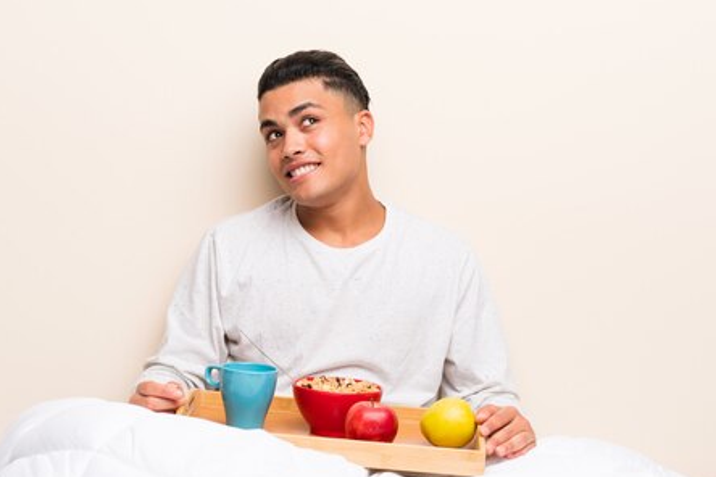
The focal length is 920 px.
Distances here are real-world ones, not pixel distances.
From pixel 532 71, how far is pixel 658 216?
16.1 inches

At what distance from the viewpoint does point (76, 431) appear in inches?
44.2

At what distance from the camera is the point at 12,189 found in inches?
75.3

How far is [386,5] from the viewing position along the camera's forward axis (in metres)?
1.96

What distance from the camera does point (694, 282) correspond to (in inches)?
78.0

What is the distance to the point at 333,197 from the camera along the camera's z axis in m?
1.83

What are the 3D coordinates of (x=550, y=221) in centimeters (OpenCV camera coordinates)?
(41, -4, 198)

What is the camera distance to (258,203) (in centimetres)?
198

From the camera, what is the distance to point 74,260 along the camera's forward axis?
1.92m

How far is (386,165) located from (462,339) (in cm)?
41

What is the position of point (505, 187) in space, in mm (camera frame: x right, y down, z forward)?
(314, -108, 1972)

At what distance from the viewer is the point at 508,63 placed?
1968 millimetres

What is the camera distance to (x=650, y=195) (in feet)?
6.50

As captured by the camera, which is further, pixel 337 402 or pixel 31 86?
pixel 31 86

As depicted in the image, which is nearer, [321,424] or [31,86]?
[321,424]

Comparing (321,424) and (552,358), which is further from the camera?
(552,358)

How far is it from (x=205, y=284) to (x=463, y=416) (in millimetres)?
623

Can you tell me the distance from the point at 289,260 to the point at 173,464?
2.64 ft

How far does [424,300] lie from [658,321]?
53 centimetres

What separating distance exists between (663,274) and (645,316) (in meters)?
0.10

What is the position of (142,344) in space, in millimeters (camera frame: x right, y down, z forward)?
(-460, 225, 1933)
